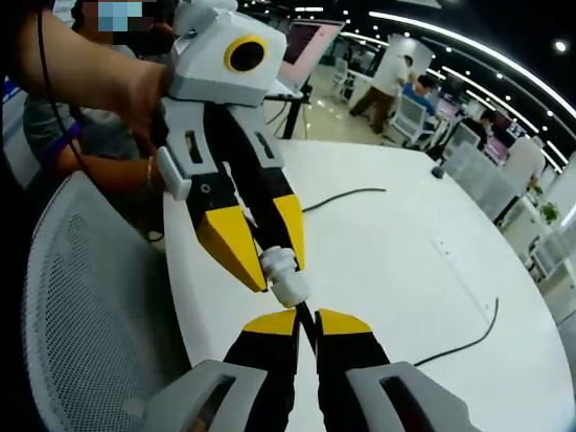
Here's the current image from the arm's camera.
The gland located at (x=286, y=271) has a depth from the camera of 4.3 in.
